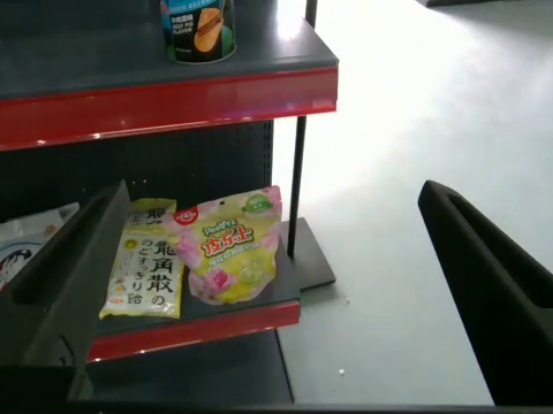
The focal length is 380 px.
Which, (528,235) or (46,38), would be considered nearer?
(46,38)

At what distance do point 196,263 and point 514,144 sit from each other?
1.813 meters

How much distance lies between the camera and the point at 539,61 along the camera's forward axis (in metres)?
2.422

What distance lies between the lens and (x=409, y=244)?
1.412 m

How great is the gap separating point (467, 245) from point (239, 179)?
0.743 meters

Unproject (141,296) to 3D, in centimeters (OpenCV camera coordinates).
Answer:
(-22.6, 14.9, 61.7)

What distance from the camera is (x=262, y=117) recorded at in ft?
1.123

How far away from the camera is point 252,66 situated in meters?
0.329

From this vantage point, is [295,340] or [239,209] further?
[295,340]

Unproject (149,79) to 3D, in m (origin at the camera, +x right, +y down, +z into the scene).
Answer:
(-0.106, -0.107, 0.308)

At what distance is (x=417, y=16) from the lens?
9.381 feet

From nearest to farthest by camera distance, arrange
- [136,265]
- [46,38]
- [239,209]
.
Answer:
1. [46,38]
2. [239,209]
3. [136,265]

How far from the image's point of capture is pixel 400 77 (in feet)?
7.347

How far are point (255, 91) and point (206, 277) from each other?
0.341 metres

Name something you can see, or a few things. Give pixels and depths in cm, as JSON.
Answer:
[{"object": "snack bags", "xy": [226, 244], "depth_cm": 56.9}]

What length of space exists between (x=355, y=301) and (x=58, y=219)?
907 mm

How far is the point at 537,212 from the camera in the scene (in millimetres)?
1552

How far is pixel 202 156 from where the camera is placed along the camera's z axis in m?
0.765
